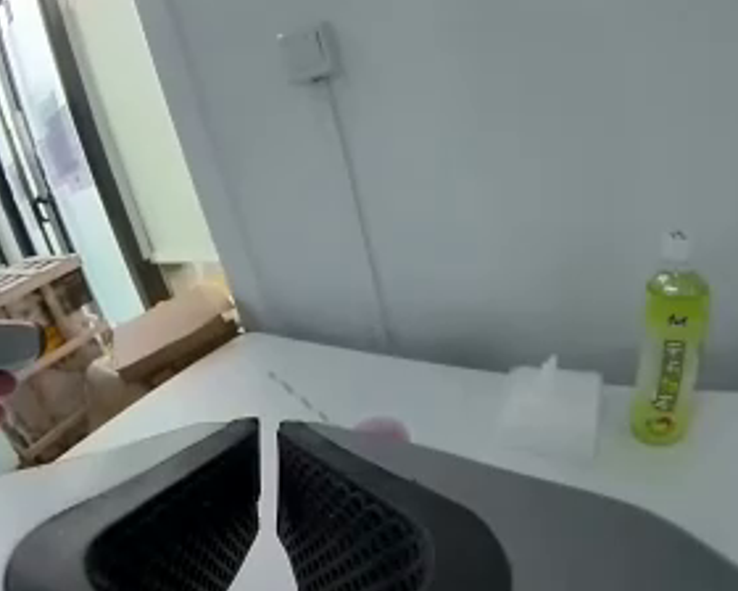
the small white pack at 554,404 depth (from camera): 0.426m
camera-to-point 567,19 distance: 0.419m
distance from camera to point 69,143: 1.421m
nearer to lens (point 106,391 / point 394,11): point 394,11
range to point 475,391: 0.549m
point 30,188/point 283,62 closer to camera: point 283,62
